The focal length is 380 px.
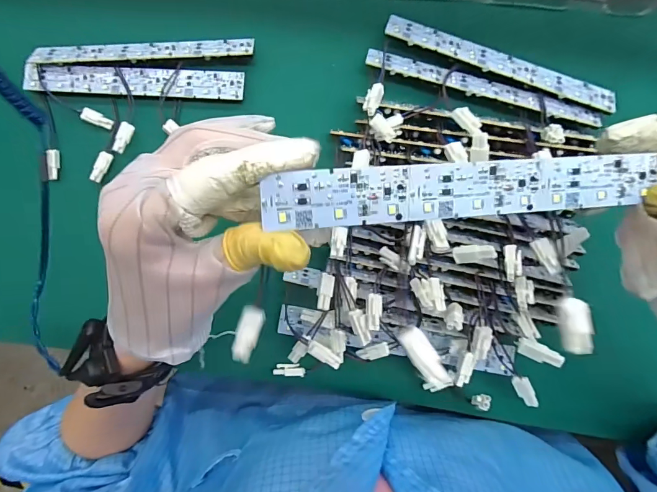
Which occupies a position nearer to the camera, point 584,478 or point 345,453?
point 345,453

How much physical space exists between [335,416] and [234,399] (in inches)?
4.57

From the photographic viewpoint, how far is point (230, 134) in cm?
17.1

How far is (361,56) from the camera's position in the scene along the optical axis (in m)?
0.33

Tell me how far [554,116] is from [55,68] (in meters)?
0.43

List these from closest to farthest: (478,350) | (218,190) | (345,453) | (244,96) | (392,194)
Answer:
(218,190), (392,194), (345,453), (478,350), (244,96)

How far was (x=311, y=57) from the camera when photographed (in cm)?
33.6

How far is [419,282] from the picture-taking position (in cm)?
27.0

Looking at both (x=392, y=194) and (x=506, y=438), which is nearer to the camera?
(x=392, y=194)

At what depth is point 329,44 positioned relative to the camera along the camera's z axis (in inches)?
13.20

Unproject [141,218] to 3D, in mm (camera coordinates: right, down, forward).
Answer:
(-72, -11, 141)

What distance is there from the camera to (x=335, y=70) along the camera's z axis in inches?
13.13

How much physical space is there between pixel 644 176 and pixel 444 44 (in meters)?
0.19

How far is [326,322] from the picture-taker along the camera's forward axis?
29.5cm

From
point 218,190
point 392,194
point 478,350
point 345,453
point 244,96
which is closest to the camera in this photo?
point 218,190

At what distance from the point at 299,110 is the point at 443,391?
0.27 metres

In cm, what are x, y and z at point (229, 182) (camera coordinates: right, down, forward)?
(-3.9, -2.5, 14.5)

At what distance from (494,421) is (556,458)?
0.146ft

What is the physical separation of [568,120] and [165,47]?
33.9 cm

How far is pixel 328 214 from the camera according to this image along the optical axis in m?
0.16

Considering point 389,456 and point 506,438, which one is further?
point 506,438

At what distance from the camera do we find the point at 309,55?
1.103 ft

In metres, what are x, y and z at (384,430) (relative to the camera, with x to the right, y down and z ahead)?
(0.034, 0.119, 0.253)
